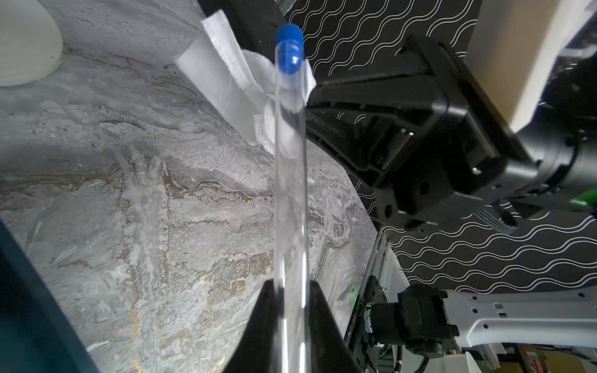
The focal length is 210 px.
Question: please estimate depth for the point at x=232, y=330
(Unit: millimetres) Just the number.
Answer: 233

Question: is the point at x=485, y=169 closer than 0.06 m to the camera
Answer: No.

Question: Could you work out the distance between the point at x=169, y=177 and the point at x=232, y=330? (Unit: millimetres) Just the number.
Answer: 177

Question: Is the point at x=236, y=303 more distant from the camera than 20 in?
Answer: No.

